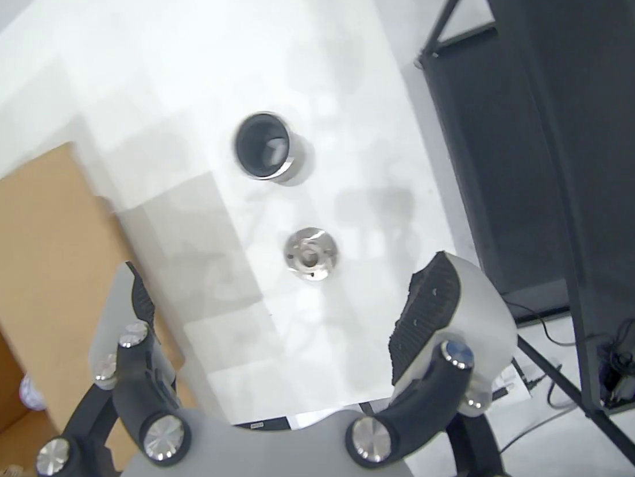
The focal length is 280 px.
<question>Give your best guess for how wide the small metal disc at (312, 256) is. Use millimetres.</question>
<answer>around 56 mm</answer>
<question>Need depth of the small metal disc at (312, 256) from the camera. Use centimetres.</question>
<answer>around 29.2 cm</answer>
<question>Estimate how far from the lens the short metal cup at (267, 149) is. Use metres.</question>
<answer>around 0.252 m</answer>
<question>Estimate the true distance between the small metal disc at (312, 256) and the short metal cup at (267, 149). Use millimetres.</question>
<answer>around 116 mm</answer>
